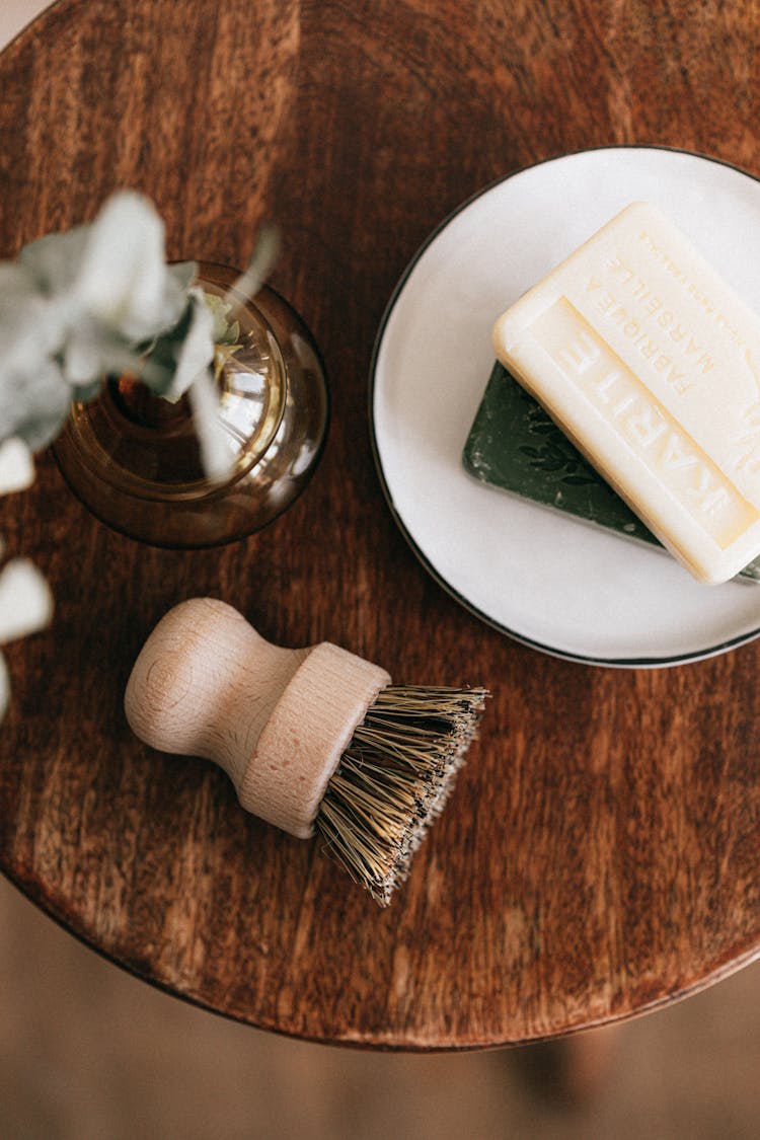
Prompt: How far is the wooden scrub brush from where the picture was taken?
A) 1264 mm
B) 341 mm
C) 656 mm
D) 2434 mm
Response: B

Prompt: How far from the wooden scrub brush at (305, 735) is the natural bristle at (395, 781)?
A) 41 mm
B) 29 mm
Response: B

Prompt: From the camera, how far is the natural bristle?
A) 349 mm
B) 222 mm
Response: A

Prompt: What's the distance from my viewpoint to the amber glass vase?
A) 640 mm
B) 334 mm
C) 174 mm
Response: B

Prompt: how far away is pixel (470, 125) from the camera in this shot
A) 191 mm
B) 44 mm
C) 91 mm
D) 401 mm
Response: D

